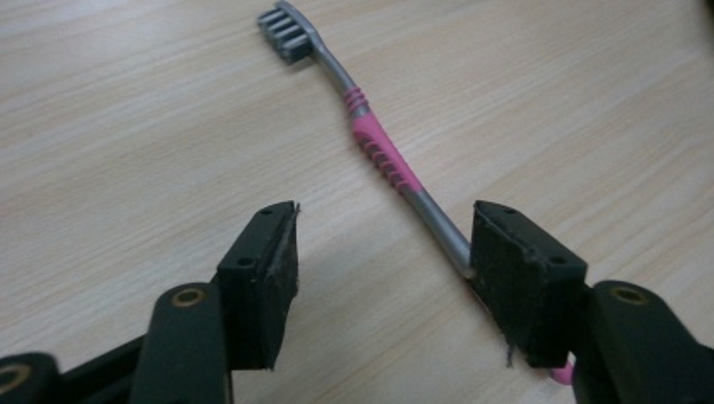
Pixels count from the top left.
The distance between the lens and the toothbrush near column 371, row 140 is 14.2 cm.
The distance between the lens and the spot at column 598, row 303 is 6.3 cm.
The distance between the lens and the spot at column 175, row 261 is 12.1 cm.
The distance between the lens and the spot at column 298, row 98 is 15.1 cm.
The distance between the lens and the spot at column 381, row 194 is 13.9 cm.
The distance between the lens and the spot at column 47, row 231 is 11.9 cm.
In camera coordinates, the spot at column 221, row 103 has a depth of 14.5 cm.
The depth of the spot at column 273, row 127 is 14.4 cm.
